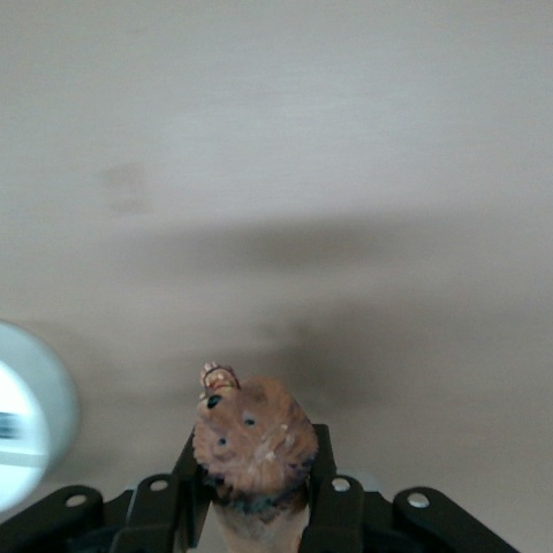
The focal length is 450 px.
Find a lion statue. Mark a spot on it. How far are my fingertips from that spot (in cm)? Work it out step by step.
Where the fingertips would meet: at (260, 450), depth ≈ 16.4 cm
Lion statue: at (255, 444), depth ≈ 12.2 cm
Forward = object depth - fingertip depth = 12.2 - 16.4 = -4.2 cm
Right of the fingertips ≈ 0.1 cm
Down from the fingertips ≈ -1.8 cm
Total distance = √(forward² + right² + down²) = √((-4.2)² + 0.1² + (-1.8)²) = 4.6 cm
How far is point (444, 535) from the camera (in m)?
0.10
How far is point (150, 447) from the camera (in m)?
0.30
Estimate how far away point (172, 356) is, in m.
0.29
